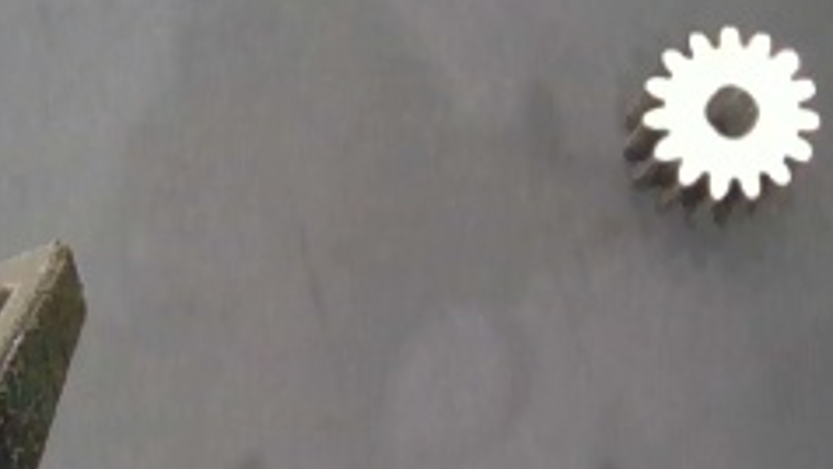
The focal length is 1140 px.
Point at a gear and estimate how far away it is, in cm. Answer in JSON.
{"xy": [719, 141], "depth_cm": 31.9}
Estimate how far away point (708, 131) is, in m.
0.320
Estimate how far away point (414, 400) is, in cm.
34.0
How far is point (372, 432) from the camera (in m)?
0.339
